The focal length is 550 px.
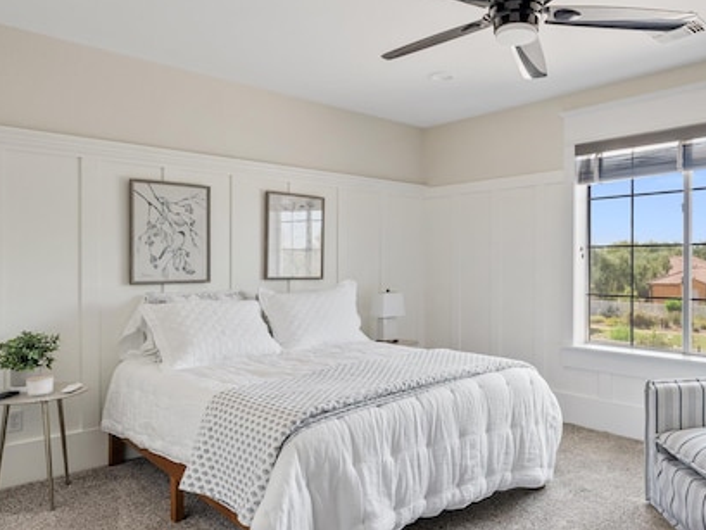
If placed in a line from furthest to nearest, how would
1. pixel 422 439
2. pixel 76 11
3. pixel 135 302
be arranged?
pixel 135 302
pixel 76 11
pixel 422 439

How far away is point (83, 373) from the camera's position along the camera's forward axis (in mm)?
3663

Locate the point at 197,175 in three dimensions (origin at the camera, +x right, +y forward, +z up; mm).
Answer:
(-1060, 4079, 629)

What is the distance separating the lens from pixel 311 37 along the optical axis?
11.0ft

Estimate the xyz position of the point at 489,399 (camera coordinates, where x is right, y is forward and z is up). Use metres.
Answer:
(0.70, 2.75, -0.69)

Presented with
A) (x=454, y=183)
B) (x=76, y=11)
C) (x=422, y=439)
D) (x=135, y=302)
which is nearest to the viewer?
(x=422, y=439)

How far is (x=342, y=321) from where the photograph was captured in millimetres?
4100

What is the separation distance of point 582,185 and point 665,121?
2.52 ft

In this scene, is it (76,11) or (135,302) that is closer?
(76,11)

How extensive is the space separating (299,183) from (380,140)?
1.00 meters

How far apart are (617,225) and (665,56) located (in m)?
1.26

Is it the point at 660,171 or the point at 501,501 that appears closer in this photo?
the point at 501,501

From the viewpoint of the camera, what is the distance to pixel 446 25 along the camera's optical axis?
10.1 feet

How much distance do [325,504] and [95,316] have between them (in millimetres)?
2235

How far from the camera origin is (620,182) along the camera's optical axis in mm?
3988

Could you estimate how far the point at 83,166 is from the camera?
144 inches

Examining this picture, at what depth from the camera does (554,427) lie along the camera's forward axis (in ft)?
9.92

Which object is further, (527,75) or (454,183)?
(454,183)

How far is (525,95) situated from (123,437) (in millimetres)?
3655

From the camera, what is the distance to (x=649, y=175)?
370 cm

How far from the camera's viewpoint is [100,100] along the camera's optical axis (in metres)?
3.75

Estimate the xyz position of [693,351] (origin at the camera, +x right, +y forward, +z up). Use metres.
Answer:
(2.38, 3.57, -0.60)

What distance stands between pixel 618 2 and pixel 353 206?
2729 millimetres
